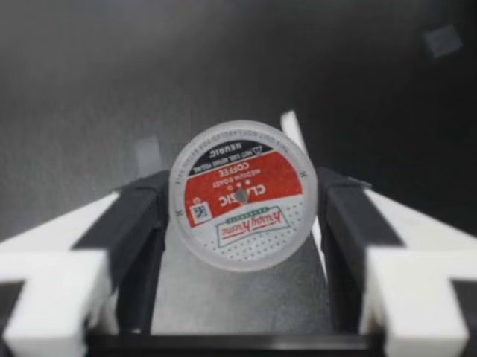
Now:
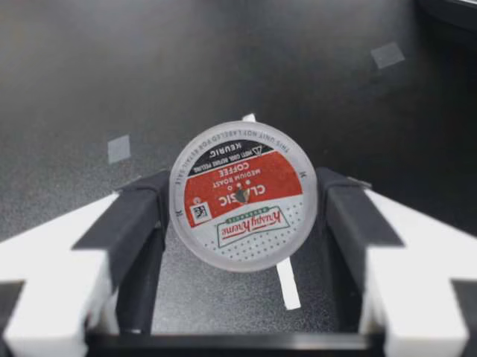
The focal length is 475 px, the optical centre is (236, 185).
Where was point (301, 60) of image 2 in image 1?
[343, 48]
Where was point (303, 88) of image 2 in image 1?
[348, 83]
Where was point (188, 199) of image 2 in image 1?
moved
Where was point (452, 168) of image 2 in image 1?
out of view
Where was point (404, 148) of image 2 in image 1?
[466, 155]
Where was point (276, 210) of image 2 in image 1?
moved
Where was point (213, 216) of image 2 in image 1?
moved
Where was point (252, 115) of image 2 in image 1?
[292, 115]
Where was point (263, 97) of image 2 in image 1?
[303, 93]
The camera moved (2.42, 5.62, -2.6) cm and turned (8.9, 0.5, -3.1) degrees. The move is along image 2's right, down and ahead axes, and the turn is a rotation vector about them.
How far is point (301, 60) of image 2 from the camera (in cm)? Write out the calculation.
In image 1: (343, 48)
Lens distortion: small
With the camera's turn undone = (343, 48) rotated by (-8.9, -0.5, 3.1) degrees = (340, 131)
Disparity in y = 131 − 60 = 71 px
Pixels from centre = 131 − 185 = -54 px
Depth = (focal length × move down − pixels from centre × move ahead) ÷ disparity = (475 × 5.62 − (-54) × (-2.6)) ÷ 71 = (2669.5 − 140.4) ÷ 71 = 2529.1 ÷ 71 = 35.6 cm
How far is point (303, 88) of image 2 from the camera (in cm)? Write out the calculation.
In image 1: (348, 83)
Lens distortion: small
With the camera's turn undone = (348, 83) rotated by (-8.9, -0.5, 3.1) degrees = (345, 164)
Disparity in y = 164 − 88 = 76 px
Pixels from centre = 164 − 185 = -21 px
Depth = (focal length × move down − pixels from centre × move ahead) ÷ disparity = (475 × 5.62 − (-21) × (-2.6)) ÷ 76 = (2669.5 − 54.6) ÷ 76 = 2614.9 ÷ 76 = 34.4 cm
